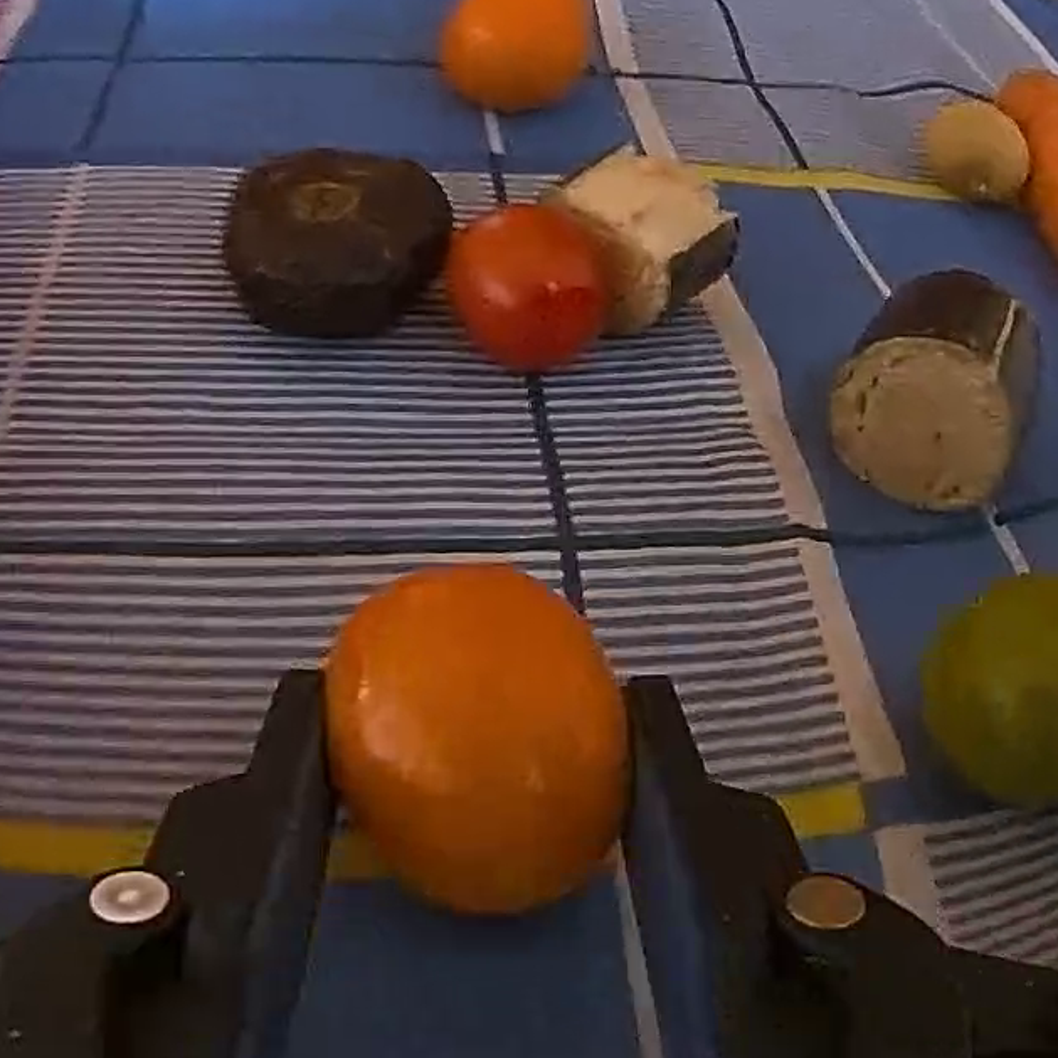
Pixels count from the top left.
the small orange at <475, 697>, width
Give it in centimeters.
3.1 centimeters wide.
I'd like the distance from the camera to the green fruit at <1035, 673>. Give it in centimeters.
Estimated at 11.9 centimeters.
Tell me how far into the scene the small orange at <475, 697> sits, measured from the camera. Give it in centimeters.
Maybe 10.0 centimeters.
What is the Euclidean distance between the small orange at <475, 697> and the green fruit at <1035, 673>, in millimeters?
The distance is about 76 millimeters.
